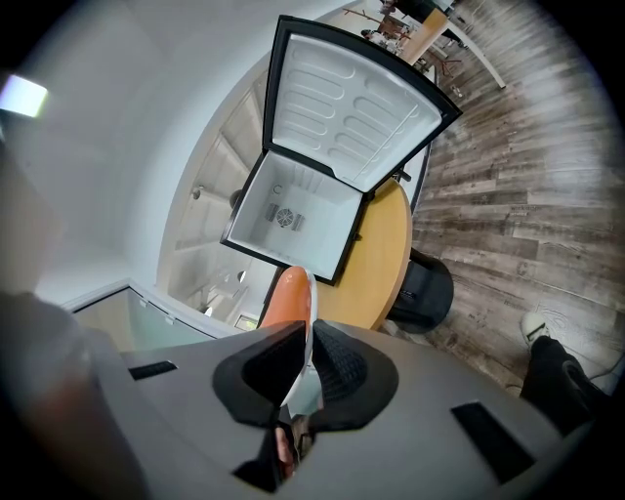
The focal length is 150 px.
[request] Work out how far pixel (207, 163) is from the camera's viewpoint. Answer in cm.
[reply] Approximately 248.3 cm
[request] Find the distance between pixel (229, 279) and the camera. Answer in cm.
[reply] Approximately 360.2 cm
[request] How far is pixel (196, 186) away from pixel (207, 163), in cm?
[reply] Approximately 53.3 cm
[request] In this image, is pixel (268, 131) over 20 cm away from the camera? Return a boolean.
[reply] True
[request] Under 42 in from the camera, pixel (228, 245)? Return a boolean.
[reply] True
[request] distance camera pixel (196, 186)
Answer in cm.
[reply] Approximately 246.9 cm
